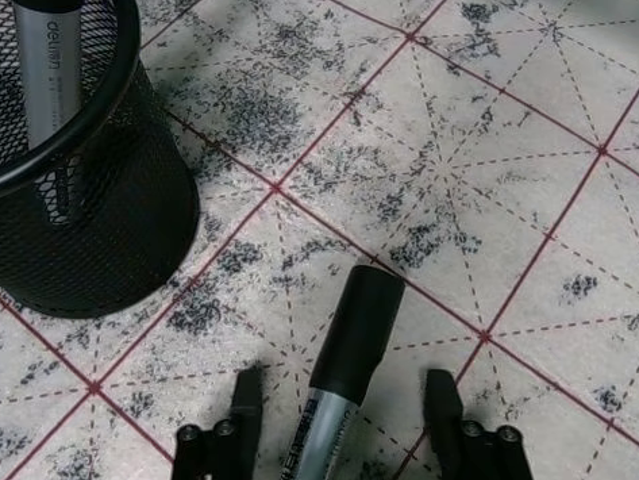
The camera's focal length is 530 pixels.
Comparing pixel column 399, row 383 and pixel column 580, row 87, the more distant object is pixel column 580, row 87.
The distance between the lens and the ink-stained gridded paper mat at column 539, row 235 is 0.206 m.
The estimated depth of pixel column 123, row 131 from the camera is 0.137 m.
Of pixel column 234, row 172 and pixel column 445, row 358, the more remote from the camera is pixel column 234, row 172.
